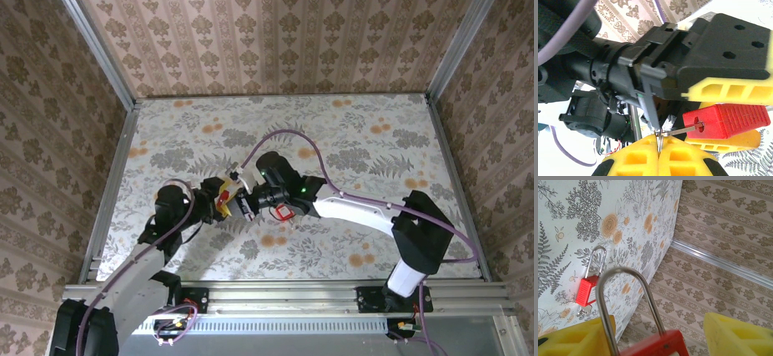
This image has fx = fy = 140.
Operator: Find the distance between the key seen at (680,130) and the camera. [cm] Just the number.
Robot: 9.1
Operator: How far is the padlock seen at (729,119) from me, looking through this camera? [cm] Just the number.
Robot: 9.1
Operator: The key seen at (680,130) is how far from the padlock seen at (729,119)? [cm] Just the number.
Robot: 3.2
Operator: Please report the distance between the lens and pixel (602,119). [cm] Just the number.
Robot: 28.0
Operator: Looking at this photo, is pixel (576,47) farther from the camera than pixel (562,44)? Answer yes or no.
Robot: yes
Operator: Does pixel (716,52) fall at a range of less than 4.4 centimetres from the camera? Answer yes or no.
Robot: no
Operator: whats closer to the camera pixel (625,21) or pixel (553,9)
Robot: pixel (553,9)
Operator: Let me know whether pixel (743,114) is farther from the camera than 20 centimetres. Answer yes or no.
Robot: no
